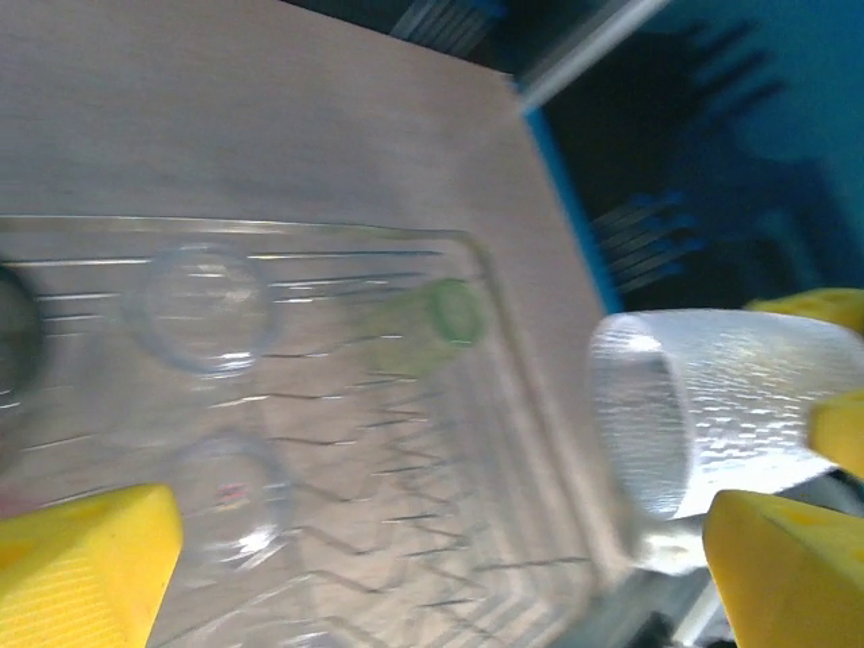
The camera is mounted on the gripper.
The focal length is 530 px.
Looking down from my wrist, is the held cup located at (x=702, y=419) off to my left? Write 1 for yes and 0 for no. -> 0
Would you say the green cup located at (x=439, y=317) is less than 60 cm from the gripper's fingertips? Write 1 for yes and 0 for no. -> 1
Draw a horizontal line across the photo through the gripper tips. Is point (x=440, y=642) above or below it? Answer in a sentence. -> In the photo, point (x=440, y=642) is below the gripper tips.
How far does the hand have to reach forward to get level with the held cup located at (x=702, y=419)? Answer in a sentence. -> In the gripper's forward direction, the gap from the tips to the held cup located at (x=702, y=419) measures 65 mm.
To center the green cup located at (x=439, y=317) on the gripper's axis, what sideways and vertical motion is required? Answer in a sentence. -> To line the gripper up with the green cup located at (x=439, y=317) in its own frame, it should move 1 mm left and 100 mm down.
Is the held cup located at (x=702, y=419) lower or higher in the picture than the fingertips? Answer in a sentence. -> The held cup located at (x=702, y=419) is higher in the picture.
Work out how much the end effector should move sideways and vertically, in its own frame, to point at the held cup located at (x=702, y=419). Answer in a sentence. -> To line the gripper up with the held cup located at (x=702, y=419) in its own frame, it should move 82 mm right and 28 mm down.
